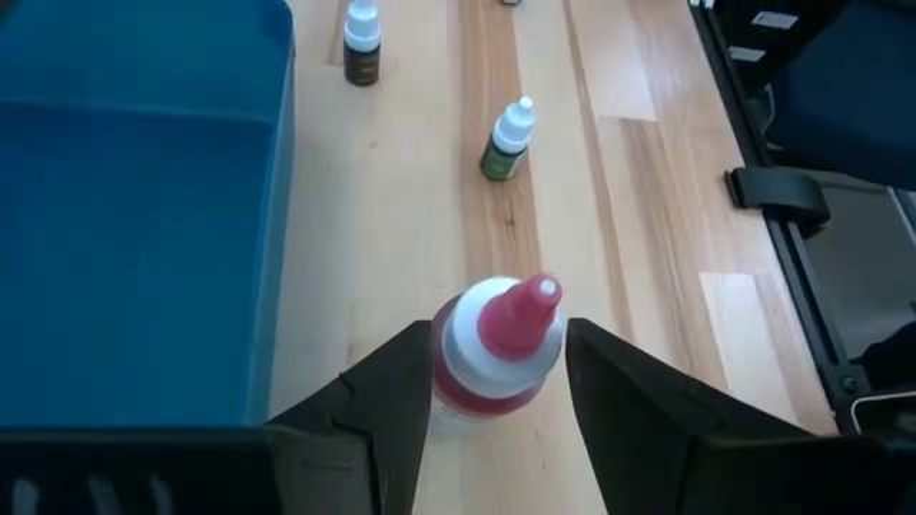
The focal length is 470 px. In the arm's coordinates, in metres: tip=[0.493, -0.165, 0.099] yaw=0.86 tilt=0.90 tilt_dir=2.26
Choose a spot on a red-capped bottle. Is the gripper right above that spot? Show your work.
Red-capped bottle: pixel (497, 324)
Going straight down, the gripper lands at: (504, 342)
Gap right in the picture ≈ -0.004 m
Gap up in the picture ≈ -0.001 m
Picture right, in the arm's axes = (cos(yaw), sin(yaw)) = (cos(0.86), sin(0.86)) = (0.652, 0.758)
Picture up, in the arm's axes = (-sin(yaw), cos(yaw)) = (-0.758, 0.652)
Move = gap right · picture right + gap up · picture up = -0.004 · (0.652, 0.758) + (-0.001) · (-0.758, 0.652) = (-0.002, -0.004) m
New position = tip + move = (0.493, -0.165) + (-0.002, -0.004) = (0.491, -0.169) m
Length of the move = √((-0.002)² + (-0.004)²) = 0.004 m
Lined up (within 0.02 m)? 0.004 < 0.02, so yes
